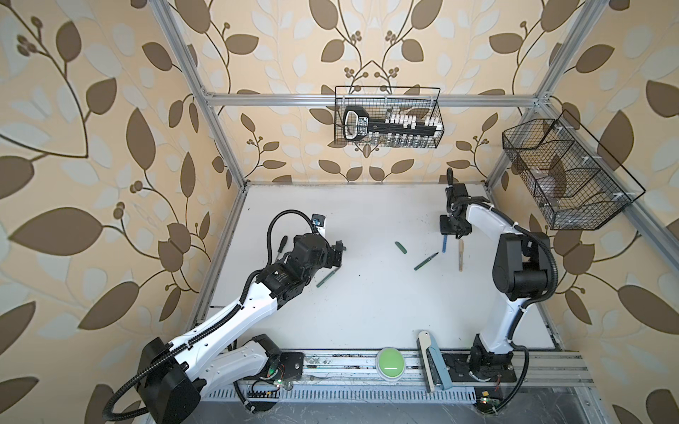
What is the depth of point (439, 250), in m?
0.992
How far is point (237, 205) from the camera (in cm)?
121.5
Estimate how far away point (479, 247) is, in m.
1.003
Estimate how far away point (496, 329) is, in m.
0.612
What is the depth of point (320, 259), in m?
0.603
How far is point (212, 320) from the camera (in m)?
0.460
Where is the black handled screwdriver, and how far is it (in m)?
(280, 248), 0.998 m
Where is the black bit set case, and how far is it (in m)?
(393, 130), 0.846 m
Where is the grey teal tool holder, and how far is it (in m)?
(435, 372), 0.718 m
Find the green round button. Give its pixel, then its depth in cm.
(390, 365), 73.3 cm
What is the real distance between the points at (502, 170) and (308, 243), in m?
1.014
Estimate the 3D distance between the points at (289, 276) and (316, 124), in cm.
66.3
